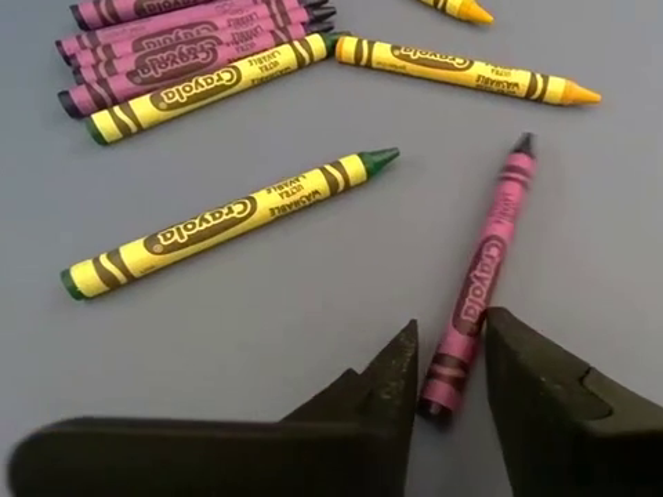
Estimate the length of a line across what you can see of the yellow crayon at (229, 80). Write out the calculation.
Physical size ≈ 8.3 cm
Edges: (89, 133), (336, 40)
Apparent size = sqrt((336 - 89)^2 + (133 - 40)^2) = 264 px
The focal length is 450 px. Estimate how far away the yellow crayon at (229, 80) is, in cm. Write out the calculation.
Depth = focal length * physical size / apparent size = 450 * 8.3 / 264 = 14.1 cm
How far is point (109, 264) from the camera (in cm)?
10.8
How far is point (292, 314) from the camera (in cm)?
11.2
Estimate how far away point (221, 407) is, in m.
0.100
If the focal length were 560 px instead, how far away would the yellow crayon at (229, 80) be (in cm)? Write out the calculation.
Depth = focal length * physical size / apparent size = 560 * 8.3 / 264 = 17.6 cm
